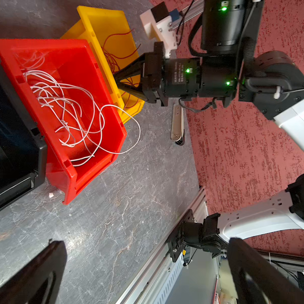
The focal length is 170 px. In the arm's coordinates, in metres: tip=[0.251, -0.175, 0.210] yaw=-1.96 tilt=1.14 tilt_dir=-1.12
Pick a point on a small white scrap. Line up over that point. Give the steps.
Small white scrap: at (51, 195)
Where the gripper would land: (9, 224)
Offset right in the image ≈ 0.045 m
Offset up in the image ≈ 0.033 m
Image right, in the arm's axes = (cos(yaw), sin(yaw)) = (cos(-1.96), sin(-1.96)) = (-0.379, -0.925)
Image up, in the arm's axes = (-sin(yaw), cos(yaw)) = (0.925, -0.379)
Move = offset right × image right + offset up × image up = 0.045 × (-0.379, -0.925) + 0.033 × (0.925, -0.379) = (0.013, -0.054) m
Target = tip + move = (0.251, -0.175) + (0.013, -0.054) = (0.264, -0.229) m
Distance to move = √(0.013² + (-0.054)²) = 0.056 m
Lined up before moving (within 0.02 m)? 0.056 ≥ 0.02, so no
